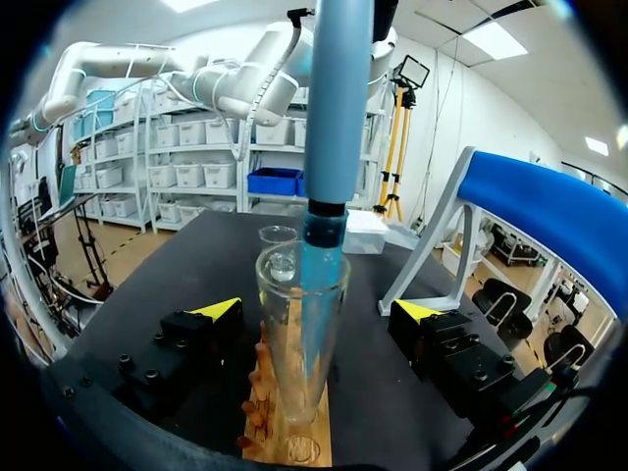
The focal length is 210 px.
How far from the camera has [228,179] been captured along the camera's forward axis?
1.736 m

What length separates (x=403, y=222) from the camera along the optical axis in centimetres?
248.5

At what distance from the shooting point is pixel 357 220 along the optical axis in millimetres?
492

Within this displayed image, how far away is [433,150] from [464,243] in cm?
240.4

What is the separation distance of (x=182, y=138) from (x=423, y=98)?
267.9cm

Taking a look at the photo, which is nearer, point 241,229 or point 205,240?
point 205,240

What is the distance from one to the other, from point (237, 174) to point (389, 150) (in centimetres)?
129.0

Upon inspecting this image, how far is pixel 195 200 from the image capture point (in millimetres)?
1981

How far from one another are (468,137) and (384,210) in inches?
74.01

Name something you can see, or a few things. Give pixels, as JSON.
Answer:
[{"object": "clear test tube", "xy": [295, 343]}, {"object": "wooden rack", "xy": [286, 436]}]

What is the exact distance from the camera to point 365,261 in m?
0.445

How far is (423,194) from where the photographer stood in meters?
2.331

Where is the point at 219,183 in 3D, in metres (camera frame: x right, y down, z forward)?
(-0.914, -0.429, 1.727)

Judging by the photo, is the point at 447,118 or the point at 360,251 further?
the point at 447,118

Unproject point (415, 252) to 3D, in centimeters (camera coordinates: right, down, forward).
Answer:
(13.6, 3.2, 26.6)

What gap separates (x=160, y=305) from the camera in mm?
241

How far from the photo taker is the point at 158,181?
1.630 metres
